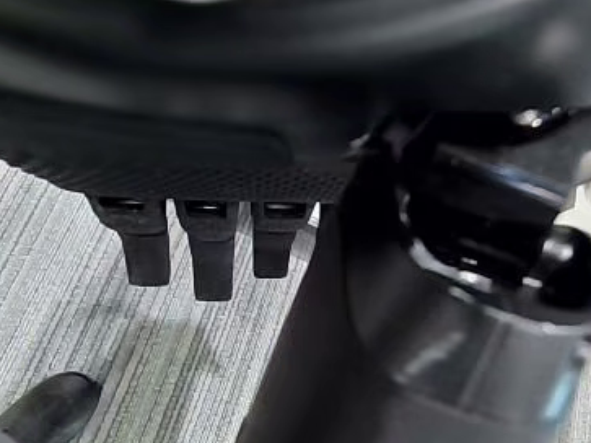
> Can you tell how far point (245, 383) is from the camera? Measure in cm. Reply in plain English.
The estimated depth of point (245, 383) from the camera is 63.8cm.
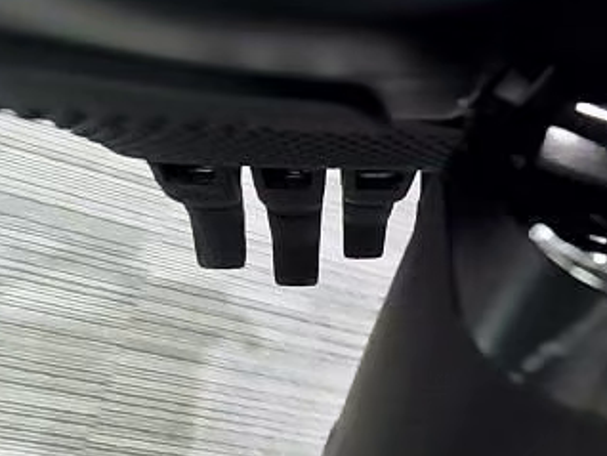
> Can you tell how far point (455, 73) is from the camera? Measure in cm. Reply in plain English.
The estimated depth of point (455, 73) from the camera is 6.1cm.
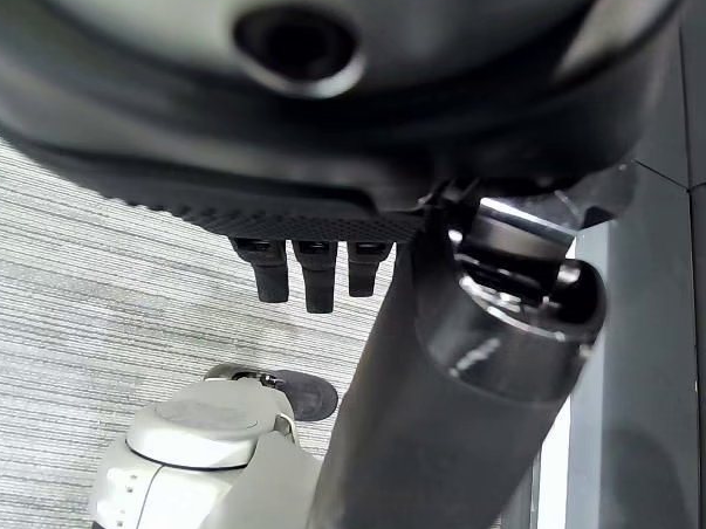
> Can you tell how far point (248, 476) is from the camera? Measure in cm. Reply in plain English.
The estimated depth of point (248, 476) from the camera is 17.9cm.
